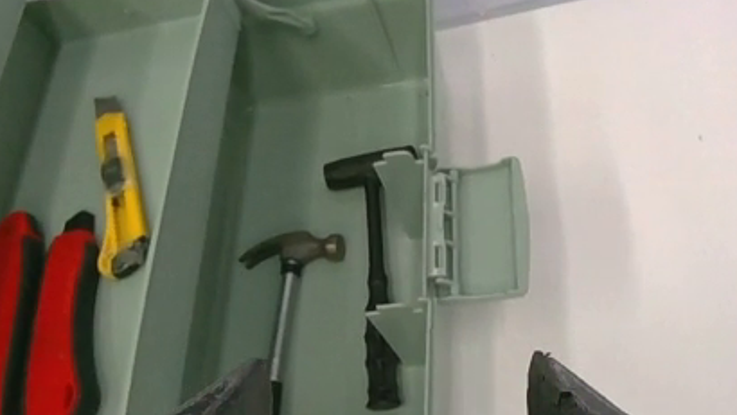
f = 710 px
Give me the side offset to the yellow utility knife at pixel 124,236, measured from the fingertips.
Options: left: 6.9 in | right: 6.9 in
left: 6.9 in
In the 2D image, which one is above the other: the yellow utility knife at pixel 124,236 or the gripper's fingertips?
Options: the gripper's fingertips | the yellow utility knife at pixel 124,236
the yellow utility knife at pixel 124,236
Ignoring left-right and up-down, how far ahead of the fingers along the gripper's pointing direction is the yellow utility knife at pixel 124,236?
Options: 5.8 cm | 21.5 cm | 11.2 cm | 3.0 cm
21.5 cm
